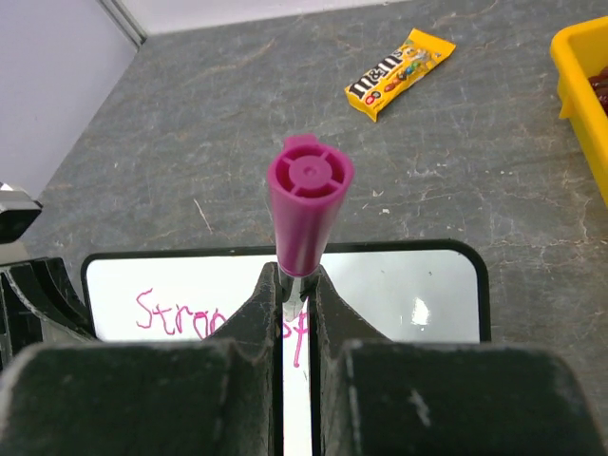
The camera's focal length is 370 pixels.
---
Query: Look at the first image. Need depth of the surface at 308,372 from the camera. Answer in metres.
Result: I'd estimate 0.236m.
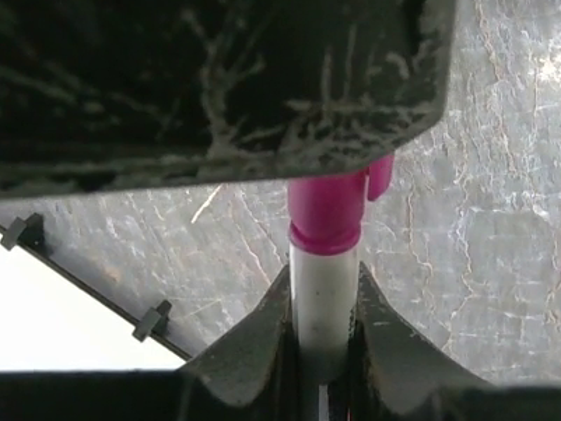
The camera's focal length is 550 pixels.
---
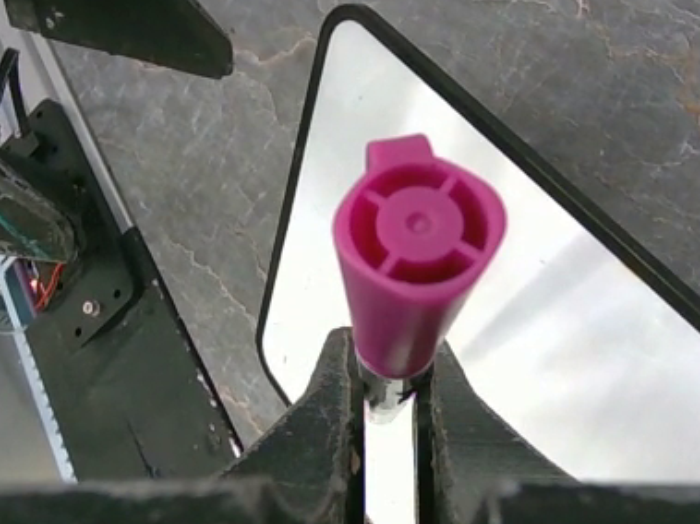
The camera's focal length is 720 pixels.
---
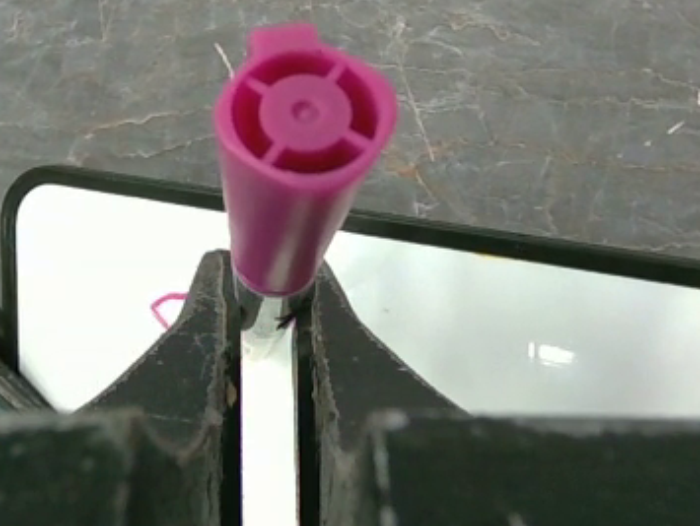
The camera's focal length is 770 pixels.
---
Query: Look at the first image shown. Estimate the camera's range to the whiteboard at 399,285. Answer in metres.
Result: Roughly 0.208m from the viewpoint.
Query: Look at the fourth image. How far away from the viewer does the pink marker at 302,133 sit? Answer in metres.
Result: Roughly 0.060m from the viewpoint.
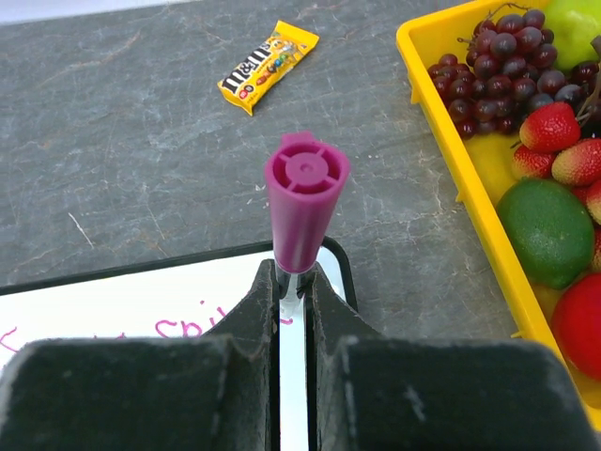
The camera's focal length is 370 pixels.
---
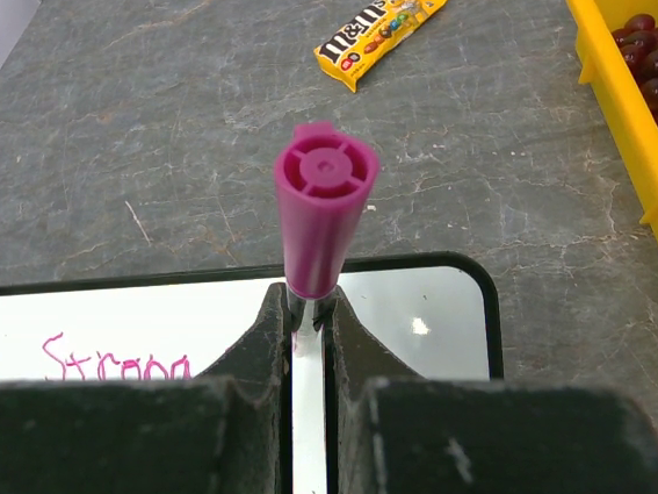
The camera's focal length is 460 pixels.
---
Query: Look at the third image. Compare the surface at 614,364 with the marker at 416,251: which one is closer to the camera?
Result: The marker at 416,251 is nearer the lens.
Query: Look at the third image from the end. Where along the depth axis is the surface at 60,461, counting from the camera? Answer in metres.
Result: Roughly 0.040m.
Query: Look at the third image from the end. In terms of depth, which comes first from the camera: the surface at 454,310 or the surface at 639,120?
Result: The surface at 454,310, by the look of it.
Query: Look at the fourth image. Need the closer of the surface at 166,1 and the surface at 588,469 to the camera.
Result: I'd say the surface at 588,469.
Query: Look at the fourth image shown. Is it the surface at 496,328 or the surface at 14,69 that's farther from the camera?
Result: I think the surface at 14,69.
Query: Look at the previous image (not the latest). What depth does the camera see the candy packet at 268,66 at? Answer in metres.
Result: Close to 0.447m.
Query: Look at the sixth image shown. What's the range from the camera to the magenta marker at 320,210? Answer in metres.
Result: About 0.061m from the camera.
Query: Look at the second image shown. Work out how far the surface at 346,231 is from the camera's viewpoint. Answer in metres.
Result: 0.078m or so.
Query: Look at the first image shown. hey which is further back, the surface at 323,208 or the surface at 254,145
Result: The surface at 254,145, I'd say.
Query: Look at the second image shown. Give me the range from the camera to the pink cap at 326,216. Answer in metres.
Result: About 0.075m from the camera.
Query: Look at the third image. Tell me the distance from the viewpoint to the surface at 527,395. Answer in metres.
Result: 0.231m from the camera.
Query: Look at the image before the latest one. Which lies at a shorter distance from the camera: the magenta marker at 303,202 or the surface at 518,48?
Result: The magenta marker at 303,202 is in front.
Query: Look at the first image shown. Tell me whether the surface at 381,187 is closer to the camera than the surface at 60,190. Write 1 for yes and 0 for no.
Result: 1
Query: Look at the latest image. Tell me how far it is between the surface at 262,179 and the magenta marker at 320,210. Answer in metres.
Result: About 0.364m, straight-line.
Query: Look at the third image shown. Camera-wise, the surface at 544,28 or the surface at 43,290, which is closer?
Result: Pretty sure it's the surface at 544,28.
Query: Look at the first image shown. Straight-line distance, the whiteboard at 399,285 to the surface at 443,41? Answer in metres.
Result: approx 0.379m
